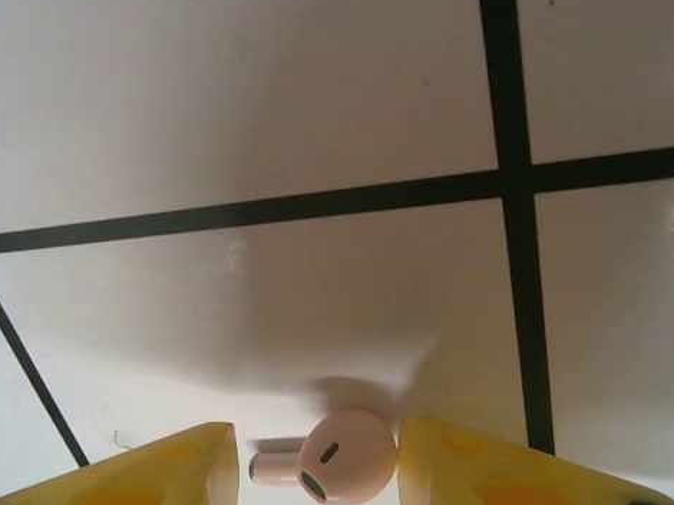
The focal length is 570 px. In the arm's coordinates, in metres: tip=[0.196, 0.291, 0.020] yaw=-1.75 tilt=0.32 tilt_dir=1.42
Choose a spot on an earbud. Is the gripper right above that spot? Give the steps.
Earbud: pixel (343, 465)
Where the gripper would land: (316, 450)
Error right in the image ~ 0.005 m
Error up in the image ~ 0.000 m
Image right, in the arm's axes = (cos(yaw), sin(yaw)) = (cos(-1.75), sin(-1.75)) = (-0.178, -0.984)
Image up, in the arm's axes = (-sin(yaw), cos(yaw)) = (0.984, -0.178)
Move = error right * image right + error up * image up = 0.005 * (-0.178, -0.984) + 0.000 * (0.984, -0.178) = (-0.001, -0.005) m
Target = tip + move = (0.196, 0.291) + (-0.001, -0.005) = (0.195, 0.286) m
Distance to move = sqrt((-0.001)**2 + (-0.005)**2) = 0.005 m
Lined up (within 0.02 m)? 0.005 < 0.02, so yes
